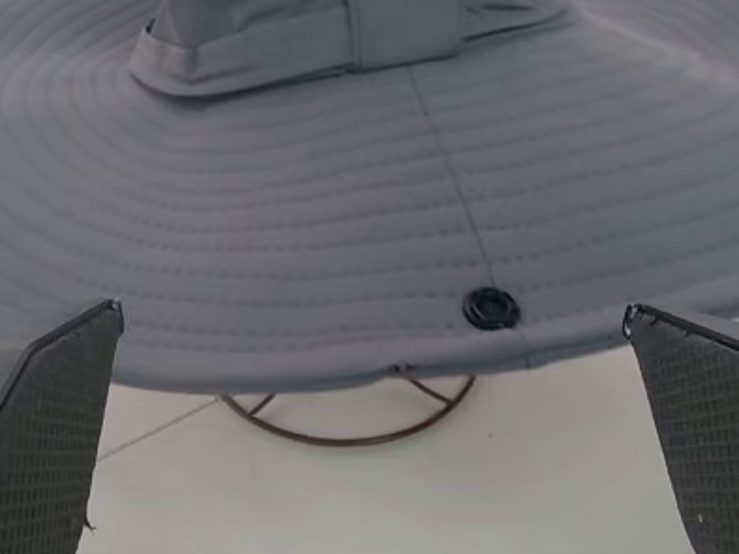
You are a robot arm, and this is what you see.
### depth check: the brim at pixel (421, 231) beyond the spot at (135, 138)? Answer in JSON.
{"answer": false}

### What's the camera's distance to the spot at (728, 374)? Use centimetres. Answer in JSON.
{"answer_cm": 8}

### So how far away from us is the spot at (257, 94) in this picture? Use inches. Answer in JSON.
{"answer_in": 8}

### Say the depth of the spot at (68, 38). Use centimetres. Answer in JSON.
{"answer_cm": 23}

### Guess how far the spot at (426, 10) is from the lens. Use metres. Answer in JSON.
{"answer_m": 0.20}

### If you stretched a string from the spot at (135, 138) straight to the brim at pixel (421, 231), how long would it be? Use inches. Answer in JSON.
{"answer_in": 3}

